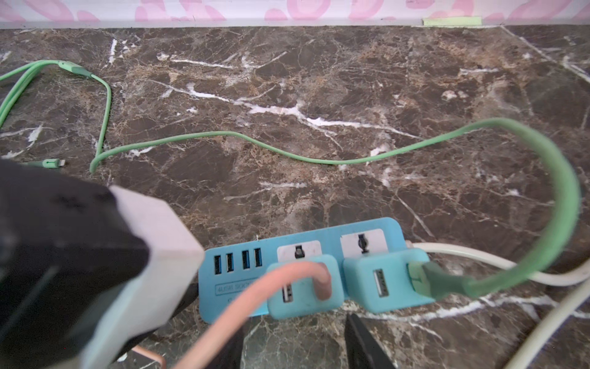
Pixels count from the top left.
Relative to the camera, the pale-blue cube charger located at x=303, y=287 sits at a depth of 10.8 centimetres.
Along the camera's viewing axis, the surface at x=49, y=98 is 25.2 centimetres out.
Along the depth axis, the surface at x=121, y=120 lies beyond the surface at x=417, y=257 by 12.8 centimetres.
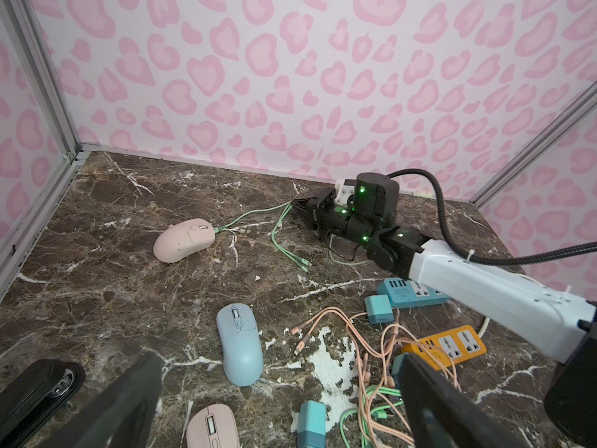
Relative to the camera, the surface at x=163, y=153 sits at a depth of 60.7 centimetres.
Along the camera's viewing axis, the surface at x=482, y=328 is 55.5 centimetres out.
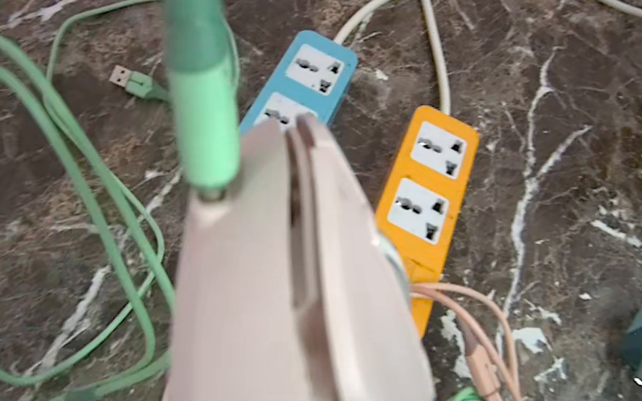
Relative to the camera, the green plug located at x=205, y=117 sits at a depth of 5.8 centimetres.
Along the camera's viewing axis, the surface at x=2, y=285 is 30.3 centimetres out.
